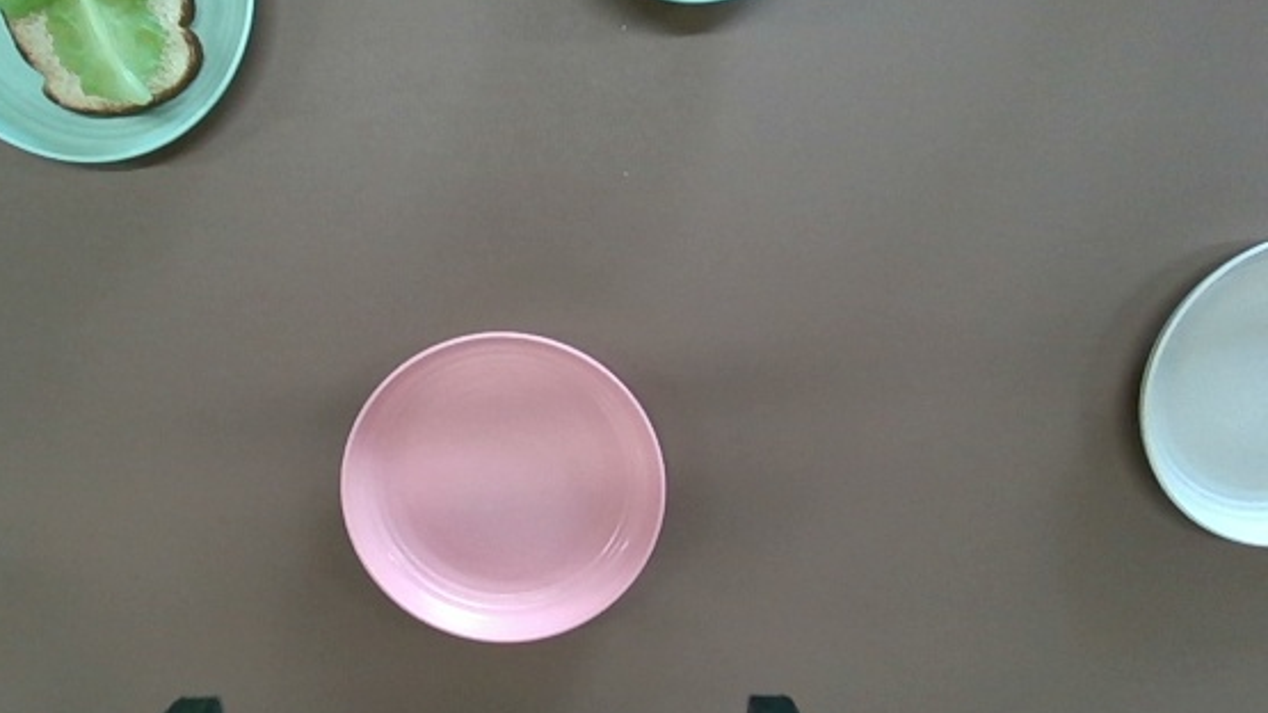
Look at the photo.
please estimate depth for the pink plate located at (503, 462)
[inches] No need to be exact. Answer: 22 in
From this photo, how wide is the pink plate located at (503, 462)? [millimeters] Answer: 198 mm
